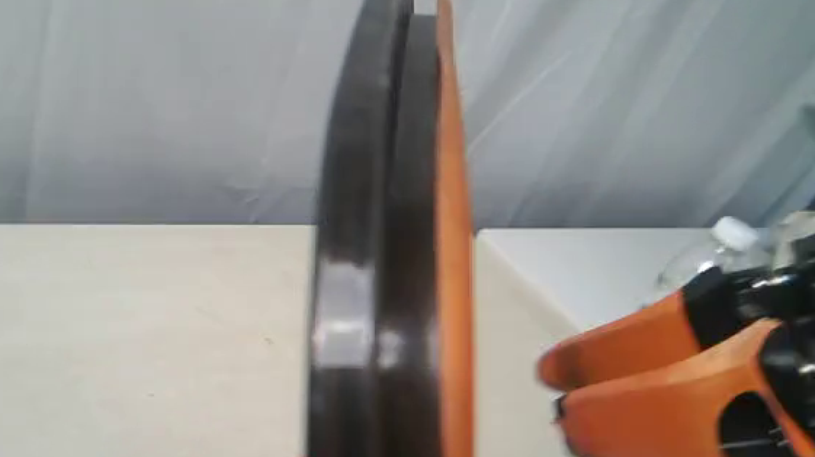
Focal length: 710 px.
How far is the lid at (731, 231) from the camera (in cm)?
84.5
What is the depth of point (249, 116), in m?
0.773
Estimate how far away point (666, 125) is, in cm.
124.3
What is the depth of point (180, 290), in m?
0.645
